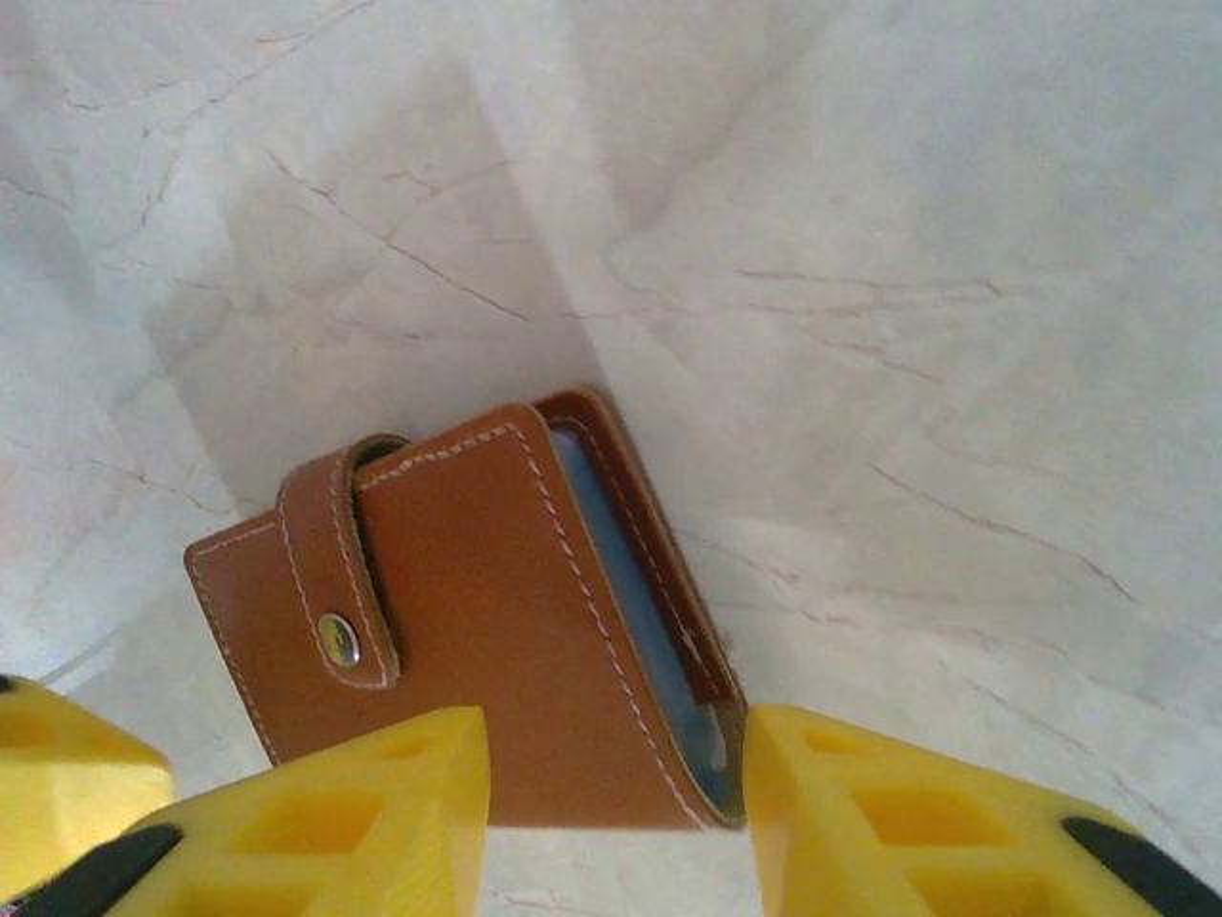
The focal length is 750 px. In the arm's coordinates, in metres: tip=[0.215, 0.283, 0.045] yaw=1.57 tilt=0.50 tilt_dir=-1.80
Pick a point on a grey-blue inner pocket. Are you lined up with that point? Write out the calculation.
Grey-blue inner pocket: pixel (640, 593)
Going straight down, the gripper lands at: (679, 657)
Gap right in the picture ≈ -0.008 m
Gap up in the picture ≈ 0.006 m
Picture right, in the arm's axes = (cos(yaw), sin(yaw)) = (cos(1.57), sin(1.57)) = (0.001, 1.000)
Picture up, in the arm's axes = (-sin(yaw), cos(yaw)) = (-1.000, 0.001)
Move = gap right * picture right + gap up * picture up = -0.008 * (0.001, 1.000) + 0.006 * (-1.000, 0.001) = (-0.006, -0.008) m
Target = tip + move = (0.215, 0.283) + (-0.006, -0.008) = (0.209, 0.275) m
Length of the move = sqrt((-0.006)^2 + (-0.008)^2) = 0.010 m
Lined up (within 0.02 m)? 0.010 < 0.02, so yes
